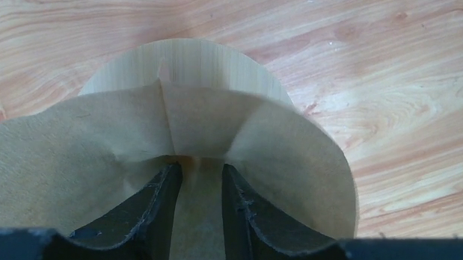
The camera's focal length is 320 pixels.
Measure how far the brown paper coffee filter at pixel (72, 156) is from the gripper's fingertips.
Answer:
roughly 6 centimetres
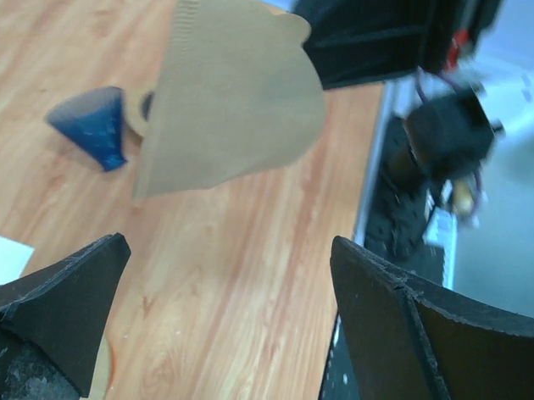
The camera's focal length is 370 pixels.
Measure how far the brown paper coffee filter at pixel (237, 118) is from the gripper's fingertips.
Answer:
roughly 6 centimetres
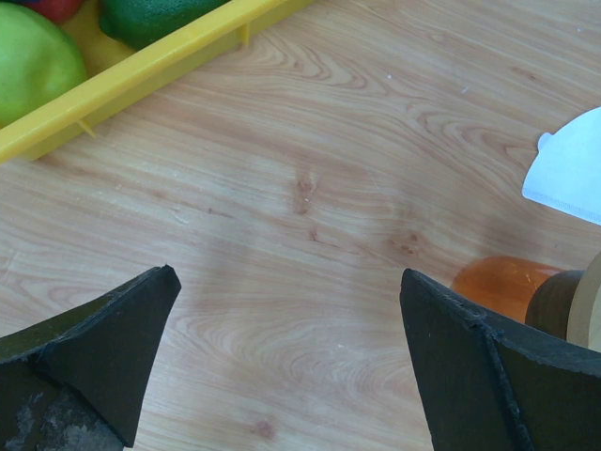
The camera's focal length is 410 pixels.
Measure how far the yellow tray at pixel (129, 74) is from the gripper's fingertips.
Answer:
roughly 16 centimetres
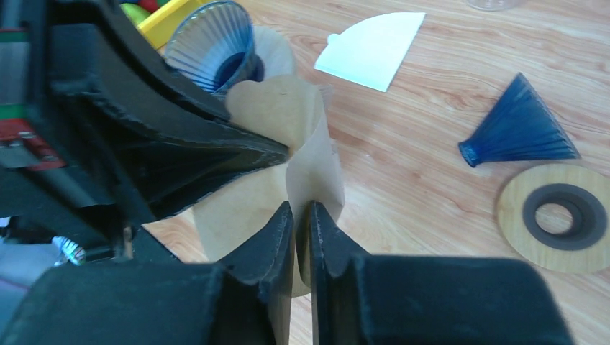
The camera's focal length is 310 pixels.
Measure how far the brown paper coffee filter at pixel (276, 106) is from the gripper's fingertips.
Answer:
roughly 5 centimetres
